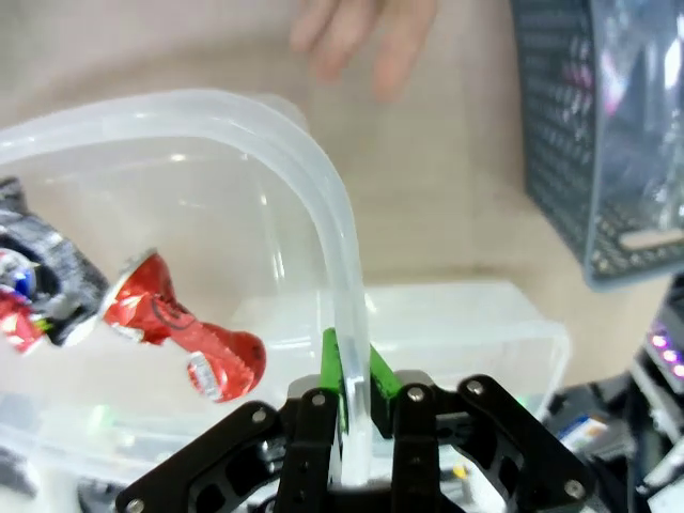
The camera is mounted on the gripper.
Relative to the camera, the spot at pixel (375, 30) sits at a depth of 25.9 centimetres.
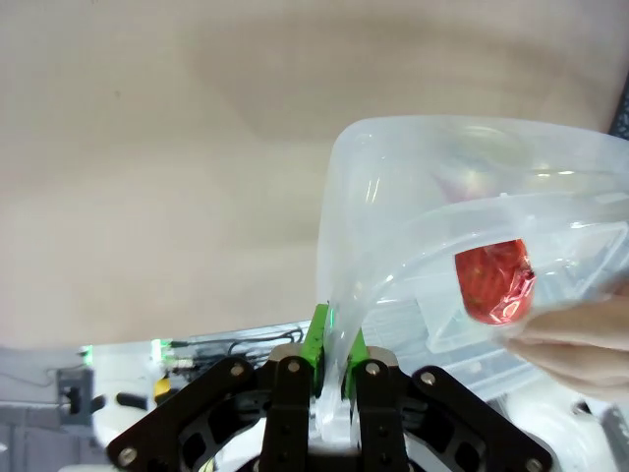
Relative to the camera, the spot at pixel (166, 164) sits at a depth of 27.3 centimetres.
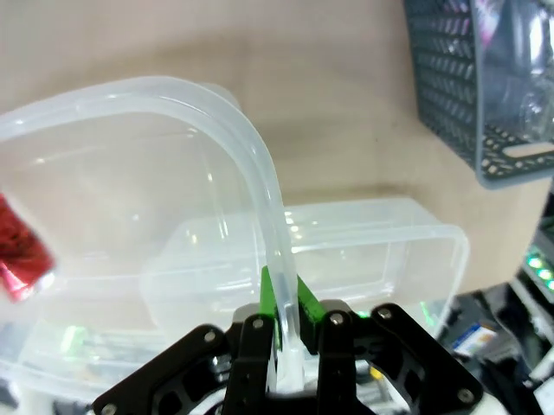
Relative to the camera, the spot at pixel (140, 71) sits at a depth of 26.7 centimetres.
